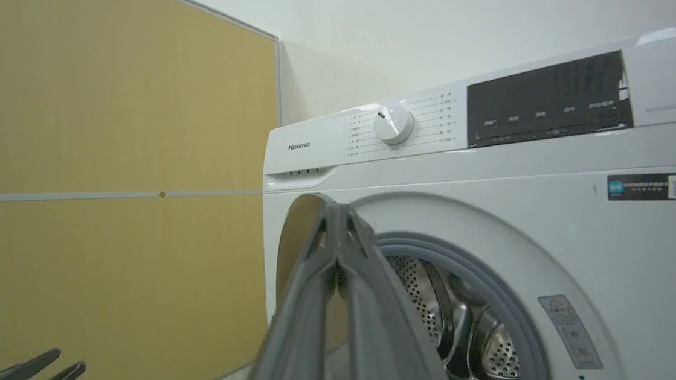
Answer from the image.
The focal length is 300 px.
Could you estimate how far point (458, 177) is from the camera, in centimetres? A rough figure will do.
38 centimetres

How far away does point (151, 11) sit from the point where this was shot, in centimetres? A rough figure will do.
98 centimetres

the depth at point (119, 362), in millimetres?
844 millimetres

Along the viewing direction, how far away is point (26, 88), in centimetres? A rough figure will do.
73 centimetres

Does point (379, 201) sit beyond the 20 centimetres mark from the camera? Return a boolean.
true

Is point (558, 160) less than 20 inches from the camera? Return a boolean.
true

